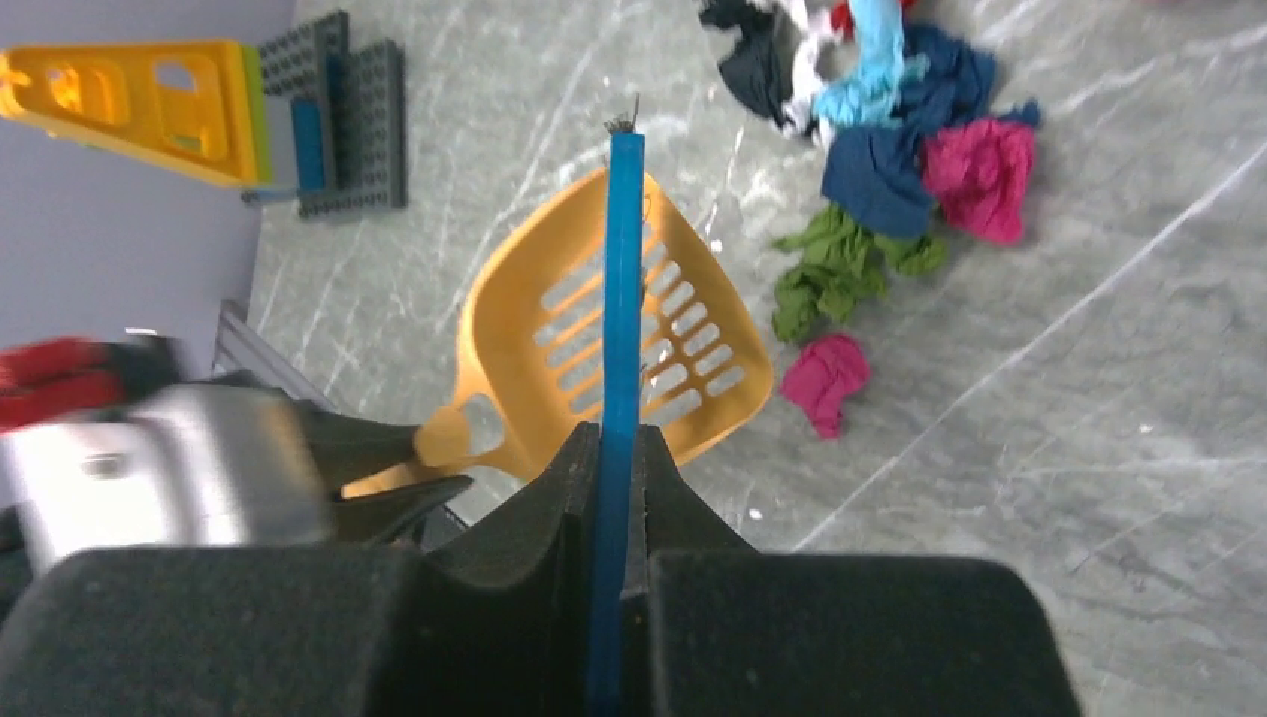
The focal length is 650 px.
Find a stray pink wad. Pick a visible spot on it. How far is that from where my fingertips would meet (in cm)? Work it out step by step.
Where the fingertips would meet: pixel (620, 437), depth ≈ 14.9 cm
Stray pink wad: pixel (825, 381), depth ≈ 29.6 cm
Ahead = object depth - fingertip depth = 29.6 - 14.9 = 14.7 cm
Right of the fingertips ≈ 8.8 cm
Down from the fingertips ≈ -0.7 cm
Total distance = sqrt(ahead^2 + right^2 + down^2) = sqrt(14.7^2 + 8.8^2 + (-0.7)^2) = 17.1 cm
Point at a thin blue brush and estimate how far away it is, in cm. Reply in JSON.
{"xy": [623, 269], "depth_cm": 14.5}
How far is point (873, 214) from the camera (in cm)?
26.5
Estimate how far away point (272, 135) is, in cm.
46.9
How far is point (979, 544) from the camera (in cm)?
27.7
